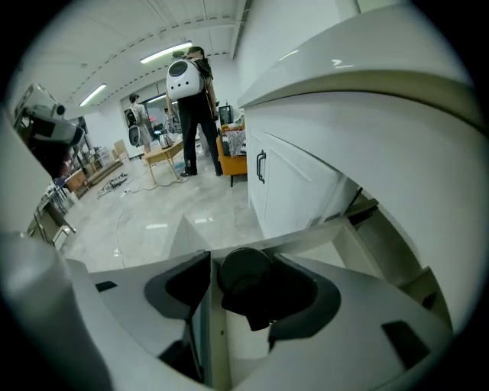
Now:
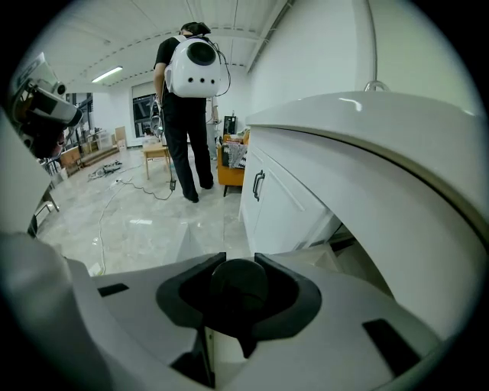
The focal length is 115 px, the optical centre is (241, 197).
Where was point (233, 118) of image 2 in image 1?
[227, 108]
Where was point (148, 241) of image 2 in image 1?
[164, 243]
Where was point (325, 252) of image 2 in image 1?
[342, 226]
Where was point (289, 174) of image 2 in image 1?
[290, 145]
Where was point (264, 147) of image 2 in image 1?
[260, 125]
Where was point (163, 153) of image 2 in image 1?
[165, 156]
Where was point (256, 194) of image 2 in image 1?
[260, 176]
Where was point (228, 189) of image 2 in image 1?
[235, 179]
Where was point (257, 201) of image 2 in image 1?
[262, 184]
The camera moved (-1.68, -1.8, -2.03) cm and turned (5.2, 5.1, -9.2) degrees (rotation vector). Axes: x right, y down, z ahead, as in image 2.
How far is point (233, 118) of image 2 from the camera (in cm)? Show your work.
In image 1: (227, 108)
Lens distortion: too large to triangulate
Estimated depth ~ 327.9 cm
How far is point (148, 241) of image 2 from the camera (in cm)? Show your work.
In image 1: (164, 243)
Lens distortion: too large to triangulate
Estimated depth ~ 70.8 cm
